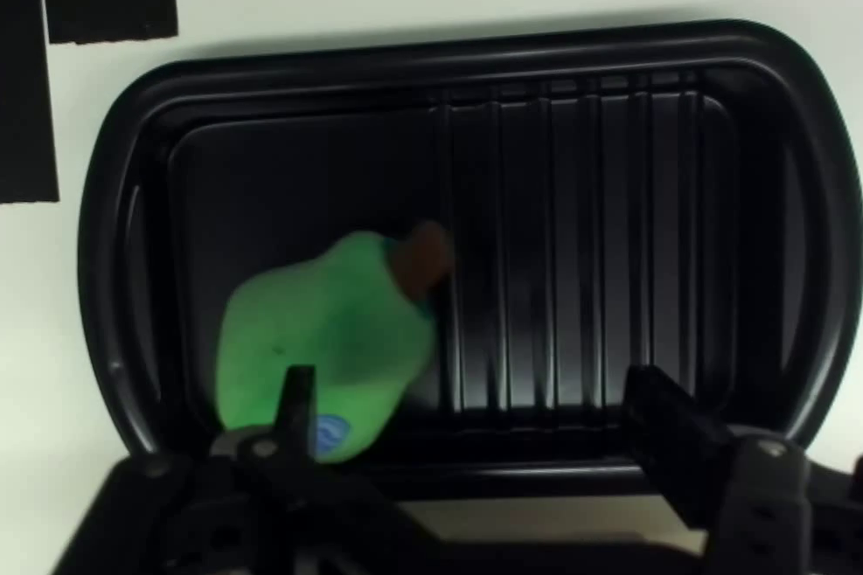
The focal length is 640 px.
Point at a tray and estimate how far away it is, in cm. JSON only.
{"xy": [325, 173], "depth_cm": 23.8}
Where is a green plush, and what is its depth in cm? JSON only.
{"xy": [325, 333], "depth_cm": 20.3}
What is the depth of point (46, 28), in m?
0.244
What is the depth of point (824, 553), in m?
0.113
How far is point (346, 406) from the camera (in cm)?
20.4
